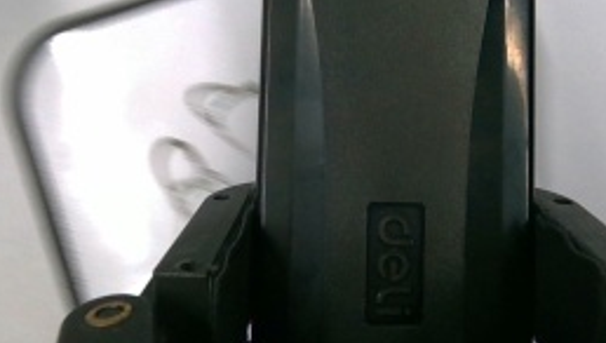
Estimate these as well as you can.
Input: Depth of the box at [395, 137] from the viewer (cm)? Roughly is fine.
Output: 8
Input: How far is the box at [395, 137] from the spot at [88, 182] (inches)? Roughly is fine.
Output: 3
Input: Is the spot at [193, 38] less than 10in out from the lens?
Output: Yes.
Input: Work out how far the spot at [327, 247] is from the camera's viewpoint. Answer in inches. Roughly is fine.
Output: 3
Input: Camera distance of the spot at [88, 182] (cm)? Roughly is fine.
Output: 12
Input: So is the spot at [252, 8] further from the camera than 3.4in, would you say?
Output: Yes.
